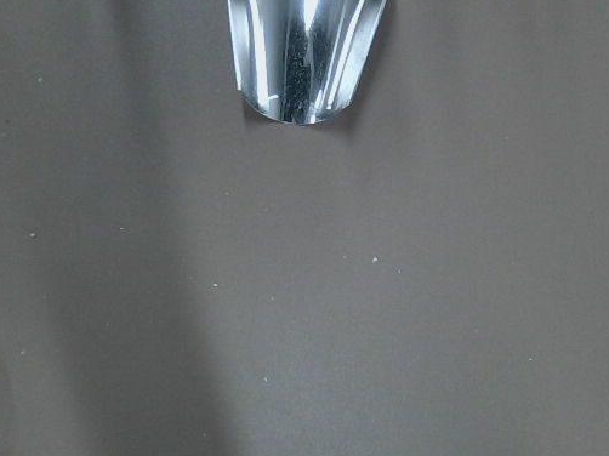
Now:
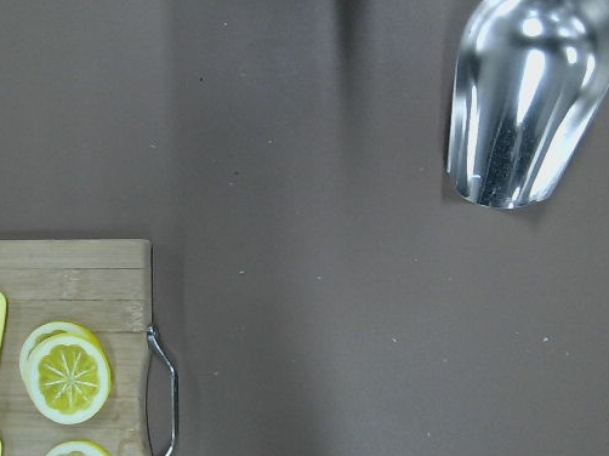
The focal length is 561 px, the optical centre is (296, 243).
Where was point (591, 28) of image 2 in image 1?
out of view
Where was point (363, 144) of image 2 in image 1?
[148, 70]
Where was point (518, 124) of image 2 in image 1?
[308, 26]
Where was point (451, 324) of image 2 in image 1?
[274, 258]
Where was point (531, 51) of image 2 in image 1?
out of view
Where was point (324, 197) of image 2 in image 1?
[113, 136]
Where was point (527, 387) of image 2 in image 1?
[362, 313]
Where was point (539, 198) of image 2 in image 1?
[344, 104]
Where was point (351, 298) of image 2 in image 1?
[161, 246]
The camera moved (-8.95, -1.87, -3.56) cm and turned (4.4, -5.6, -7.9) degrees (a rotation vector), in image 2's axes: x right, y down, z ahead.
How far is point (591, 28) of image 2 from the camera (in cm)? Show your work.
In image 1: out of view, so can't triangulate
Estimated depth: about 34.4 cm
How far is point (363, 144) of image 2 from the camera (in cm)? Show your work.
In image 1: (148, 70)
Lens distortion: small
With the camera's turn undone = (148, 70) rotated by (-4.4, 5.6, 7.9) degrees = (229, 105)
Shift in x = 229 - 363 = -134 px
Pixels from centre = 229 - 296 = -67 px
Depth = (focal length * move right - pixels from centre * move ahead) / shift = (561 * (-8.95) - (-67) * (-3.56)) / (-134) = (-5020.95 - 238.52) / (-134) = -5259.47 / (-134) = 39.2 cm
